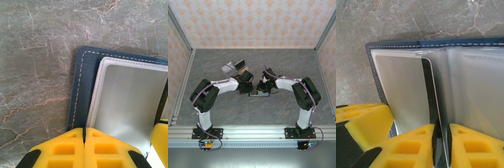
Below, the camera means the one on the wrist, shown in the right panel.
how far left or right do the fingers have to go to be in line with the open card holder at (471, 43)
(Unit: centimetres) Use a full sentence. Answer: To line the gripper up with the open card holder at (471, 43), it needs to move 1.4cm right.
